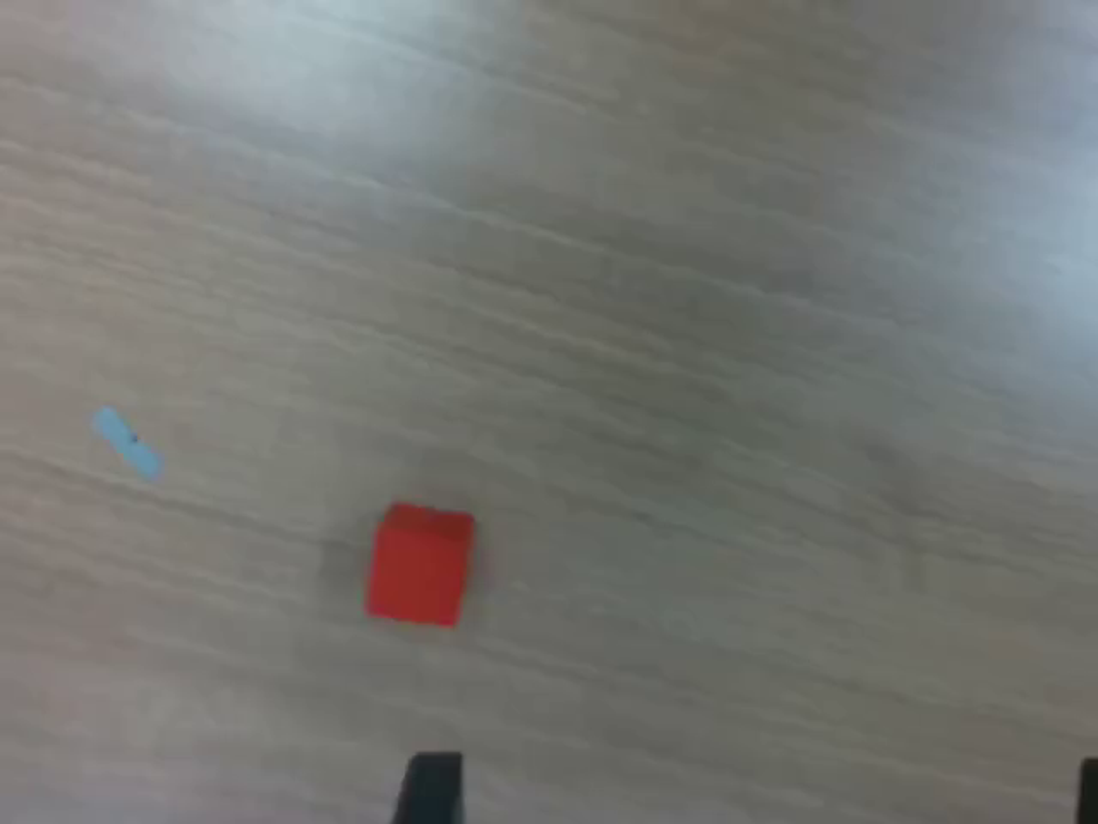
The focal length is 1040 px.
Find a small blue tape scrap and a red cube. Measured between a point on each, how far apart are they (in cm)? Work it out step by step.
Small blue tape scrap: at (108, 421), depth ≈ 30.4 cm
Red cube: at (421, 545), depth ≈ 28.4 cm
Difference across the image ≈ 9.8 cm
Depth difference = 30.4 − 28.4 = 2.0 cm
Distance = √(difference across the image² + depth difference²) = √(9.8² + 2.0²) = 10.0 cm
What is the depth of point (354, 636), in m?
0.31
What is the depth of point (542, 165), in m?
0.29
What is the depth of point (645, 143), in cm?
29.2
